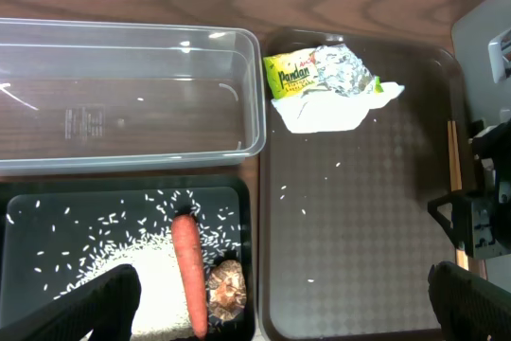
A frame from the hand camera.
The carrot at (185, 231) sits 0.261 m from the gripper's fingertips.
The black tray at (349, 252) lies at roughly 0.389 m from the camera.
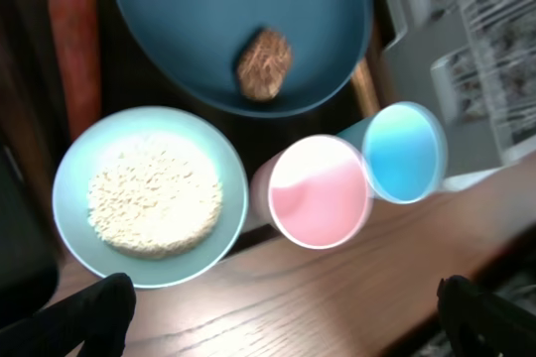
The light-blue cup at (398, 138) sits 0.240 m from the gripper's fingertips.
